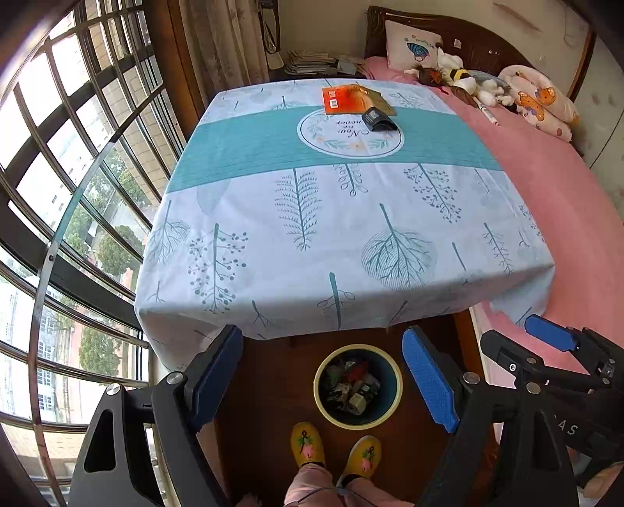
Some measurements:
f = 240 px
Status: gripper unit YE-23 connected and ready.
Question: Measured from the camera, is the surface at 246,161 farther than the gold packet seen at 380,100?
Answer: no

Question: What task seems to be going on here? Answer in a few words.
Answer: Clearing packets off the table

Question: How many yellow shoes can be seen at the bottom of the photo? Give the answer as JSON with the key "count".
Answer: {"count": 2}

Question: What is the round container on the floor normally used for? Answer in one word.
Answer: Trash

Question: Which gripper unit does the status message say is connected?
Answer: The connected gripper unit is YE-23.

